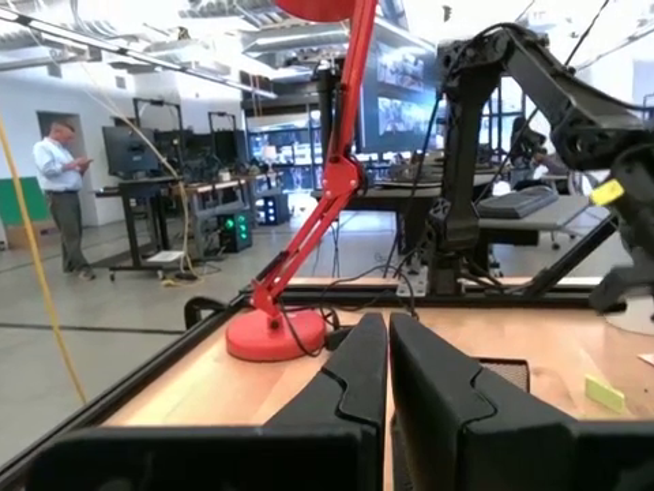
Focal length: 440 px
farthest of pixel (x=85, y=274) and pixel (x=527, y=220) ... pixel (x=85, y=274)
farther from viewpoint pixel (x=649, y=26) vs pixel (x=447, y=132) ... pixel (x=649, y=26)
pixel (x=587, y=396) z distance from camera ... 44.7 centimetres
nearer to lens (pixel (x=134, y=403) / pixel (x=166, y=251)) ... pixel (x=134, y=403)
